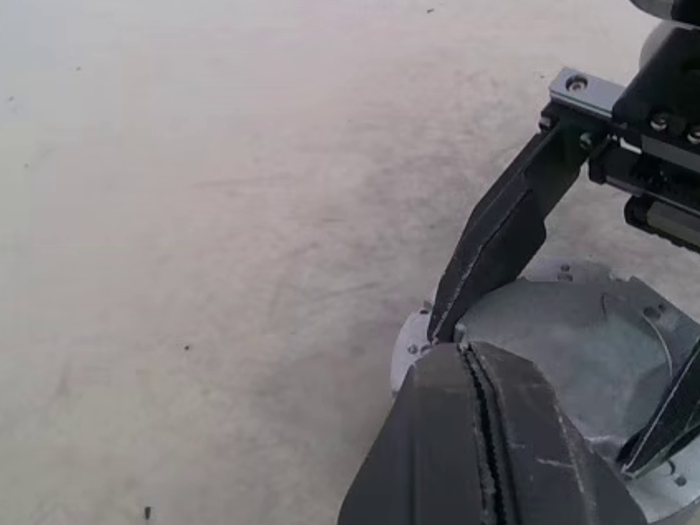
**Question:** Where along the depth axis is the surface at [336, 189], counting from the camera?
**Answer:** 27.7 centimeters

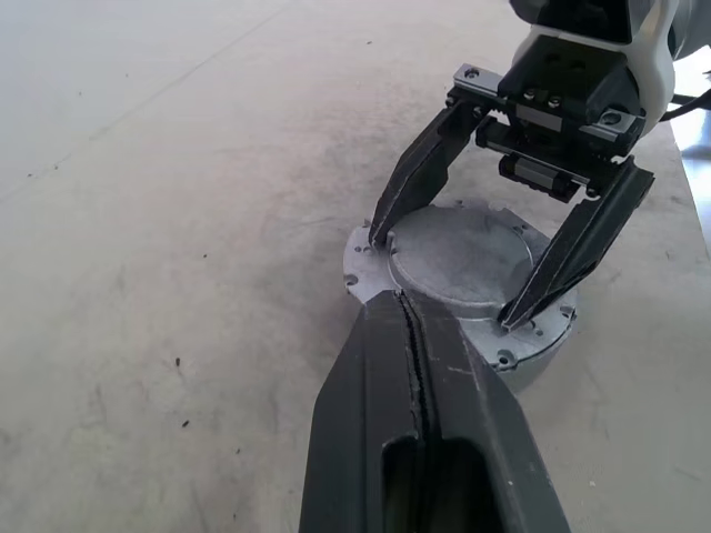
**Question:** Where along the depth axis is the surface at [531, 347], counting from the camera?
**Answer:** 15.2 centimeters

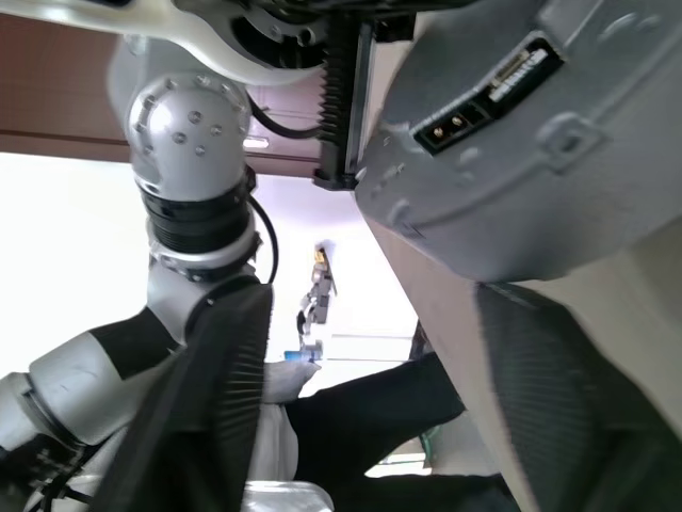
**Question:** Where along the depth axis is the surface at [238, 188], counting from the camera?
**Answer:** 21.9 centimeters

